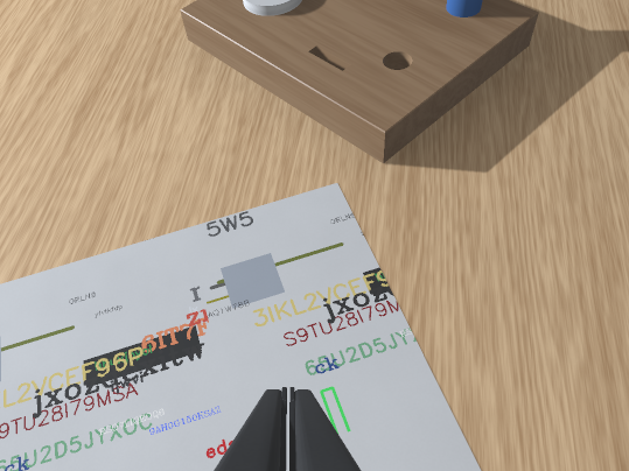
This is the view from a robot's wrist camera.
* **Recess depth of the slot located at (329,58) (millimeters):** 6
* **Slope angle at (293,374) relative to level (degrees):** 0
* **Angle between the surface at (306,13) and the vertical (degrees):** 90
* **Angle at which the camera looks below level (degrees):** 53
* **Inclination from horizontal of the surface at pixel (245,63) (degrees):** 90
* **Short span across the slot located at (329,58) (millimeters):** 6
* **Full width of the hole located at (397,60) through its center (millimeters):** 15
